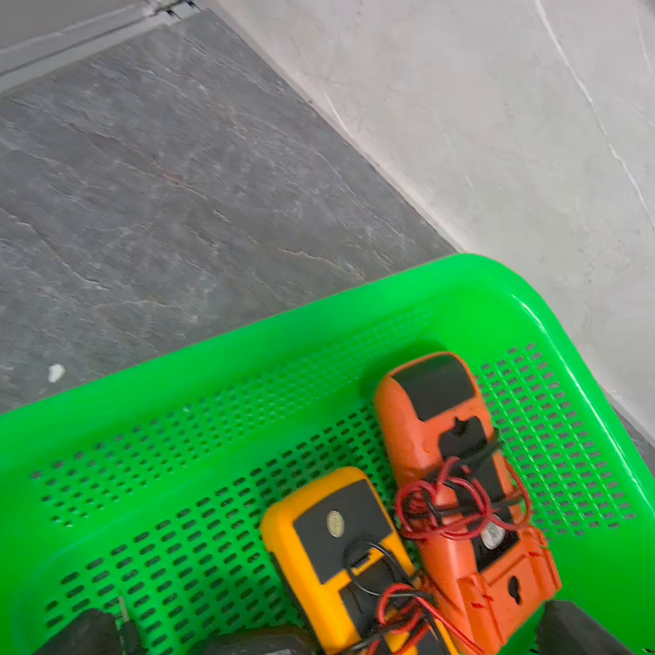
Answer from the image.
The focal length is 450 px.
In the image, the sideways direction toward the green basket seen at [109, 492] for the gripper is left.
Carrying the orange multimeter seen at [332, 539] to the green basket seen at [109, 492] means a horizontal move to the left in the frame.
